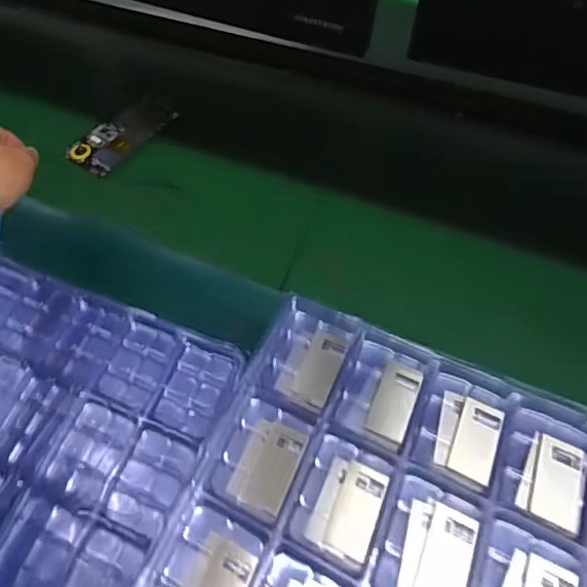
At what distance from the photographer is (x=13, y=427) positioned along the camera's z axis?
0.41 meters

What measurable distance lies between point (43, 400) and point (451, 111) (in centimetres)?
52.2

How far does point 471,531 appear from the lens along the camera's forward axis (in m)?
0.33

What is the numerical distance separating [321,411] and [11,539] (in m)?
0.21

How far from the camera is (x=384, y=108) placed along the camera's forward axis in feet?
2.22

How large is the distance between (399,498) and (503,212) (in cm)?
41.8

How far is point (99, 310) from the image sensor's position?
449 mm

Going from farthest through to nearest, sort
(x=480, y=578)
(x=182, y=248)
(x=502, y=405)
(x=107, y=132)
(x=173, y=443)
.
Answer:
1. (x=107, y=132)
2. (x=182, y=248)
3. (x=173, y=443)
4. (x=502, y=405)
5. (x=480, y=578)

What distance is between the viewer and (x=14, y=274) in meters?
0.46

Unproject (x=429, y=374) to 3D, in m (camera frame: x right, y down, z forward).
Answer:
(0.080, 0.045, 0.372)

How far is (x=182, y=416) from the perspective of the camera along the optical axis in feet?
1.37

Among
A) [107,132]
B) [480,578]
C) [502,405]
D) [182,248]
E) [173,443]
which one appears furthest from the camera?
[107,132]

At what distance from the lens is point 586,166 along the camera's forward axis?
646 mm

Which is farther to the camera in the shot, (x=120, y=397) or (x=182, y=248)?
(x=182, y=248)

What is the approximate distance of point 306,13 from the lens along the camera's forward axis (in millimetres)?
574

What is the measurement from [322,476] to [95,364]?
0.19 m

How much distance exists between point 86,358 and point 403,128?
1.491ft

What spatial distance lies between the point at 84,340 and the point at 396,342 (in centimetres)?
23.3

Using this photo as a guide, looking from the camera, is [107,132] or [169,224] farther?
[107,132]

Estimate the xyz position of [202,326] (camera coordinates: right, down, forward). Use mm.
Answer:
(-80, 25, 497)

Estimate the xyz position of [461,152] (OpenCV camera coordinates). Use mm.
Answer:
(194, -168, 666)

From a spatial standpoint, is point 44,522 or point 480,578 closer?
point 480,578

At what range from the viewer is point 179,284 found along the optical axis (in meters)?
0.51
